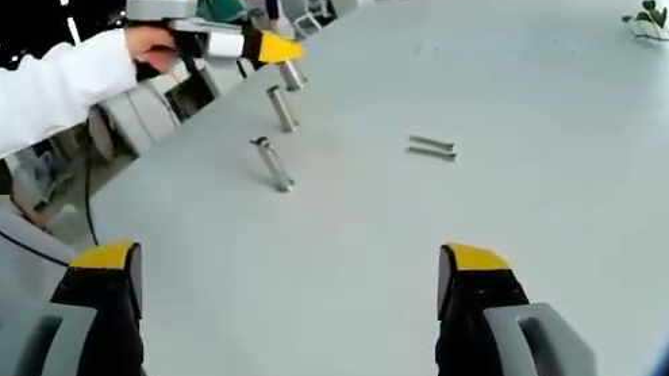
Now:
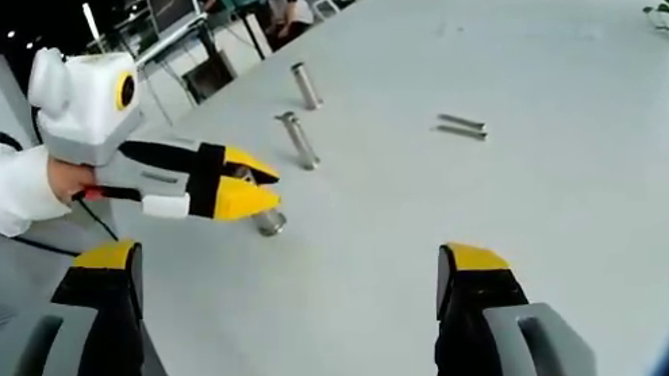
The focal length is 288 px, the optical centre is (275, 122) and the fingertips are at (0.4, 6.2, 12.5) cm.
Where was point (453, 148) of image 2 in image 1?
[424, 169]
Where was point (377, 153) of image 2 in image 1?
[350, 175]
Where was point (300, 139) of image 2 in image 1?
[274, 163]
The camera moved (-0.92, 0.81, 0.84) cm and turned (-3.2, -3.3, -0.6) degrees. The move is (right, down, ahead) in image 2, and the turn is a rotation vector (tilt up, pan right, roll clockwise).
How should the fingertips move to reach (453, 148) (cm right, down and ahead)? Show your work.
Same point in image 1: (424, 169)
Lens distortion: too large to triangulate
Depth ≈ 21.7 cm
Right of the camera ≈ 15.5 cm
Down from the camera ≈ 2.2 cm
Offset = (right, down, depth) − fingertips = (15.5, 2.2, 21.7) − (0.4, 6.2, 12.5) = (15.1, -4.0, 9.2) cm
Would the fingertips close on that exact spot? no
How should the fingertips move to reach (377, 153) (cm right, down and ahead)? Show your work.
Same point in image 1: (350, 175)
Lens distortion: too large to triangulate
Depth ≈ 26.1 cm
Right of the camera ≈ 9.7 cm
Down from the camera ≈ 2.9 cm
Offset = (right, down, depth) − fingertips = (9.7, 2.9, 26.1) − (0.4, 6.2, 12.5) = (9.3, -3.3, 13.6) cm
Would the fingertips close on that exact spot? no
